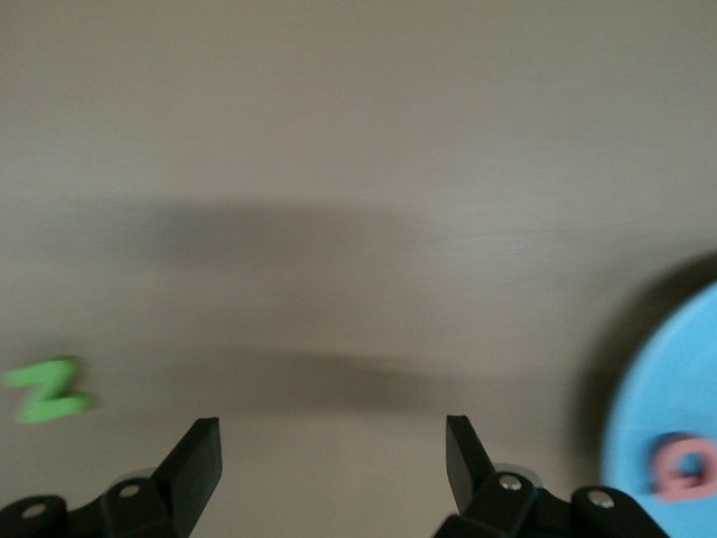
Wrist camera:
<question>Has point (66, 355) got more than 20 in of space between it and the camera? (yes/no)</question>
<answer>No</answer>
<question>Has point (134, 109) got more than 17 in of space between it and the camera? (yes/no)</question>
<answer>No</answer>
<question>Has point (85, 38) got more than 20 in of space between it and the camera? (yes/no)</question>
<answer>No</answer>
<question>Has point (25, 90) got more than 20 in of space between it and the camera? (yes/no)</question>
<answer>No</answer>
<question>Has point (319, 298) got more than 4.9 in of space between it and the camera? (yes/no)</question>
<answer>Yes</answer>
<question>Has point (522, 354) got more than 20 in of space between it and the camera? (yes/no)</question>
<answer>No</answer>
